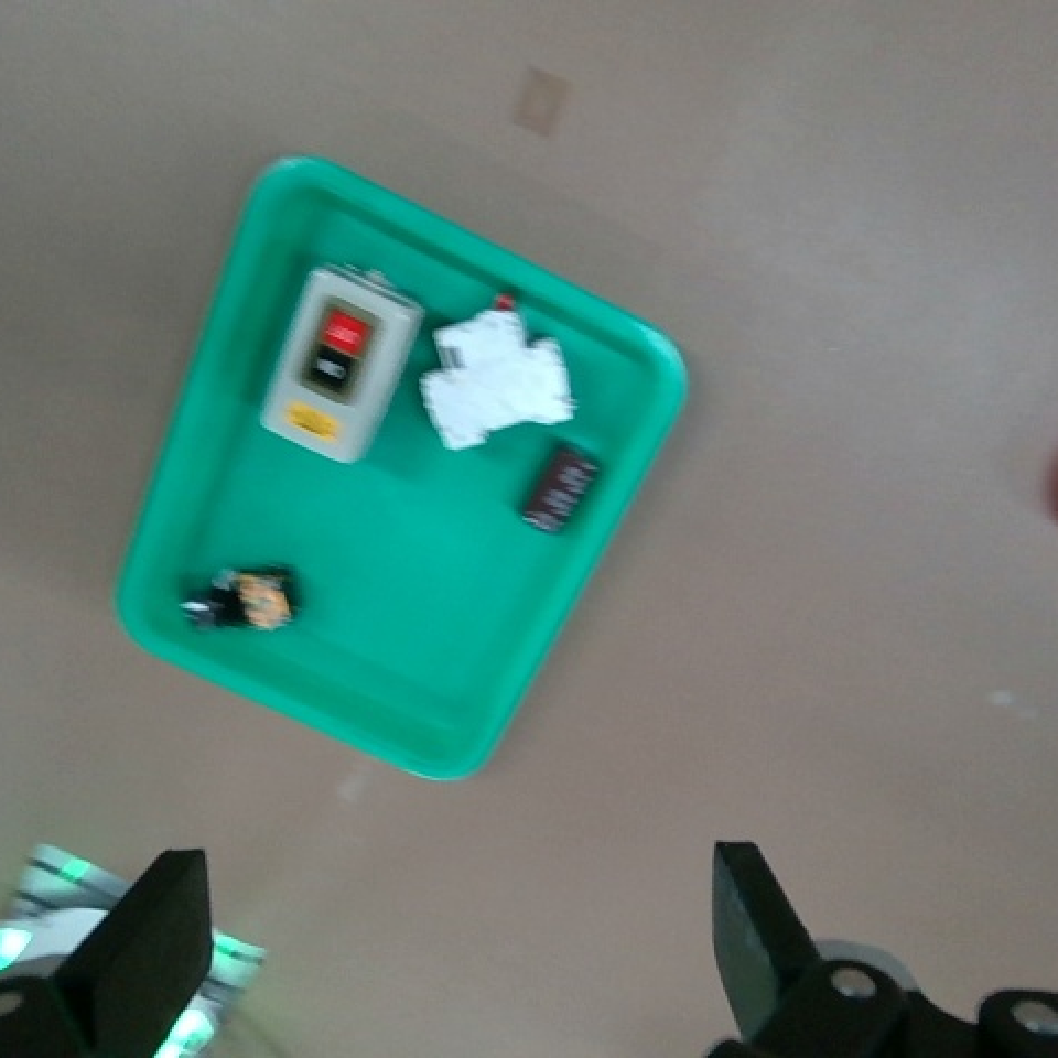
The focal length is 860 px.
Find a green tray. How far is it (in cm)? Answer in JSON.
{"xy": [437, 600], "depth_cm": 56.2}
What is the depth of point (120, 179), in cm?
49.0
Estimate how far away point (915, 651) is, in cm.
54.5
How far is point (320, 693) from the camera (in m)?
0.578
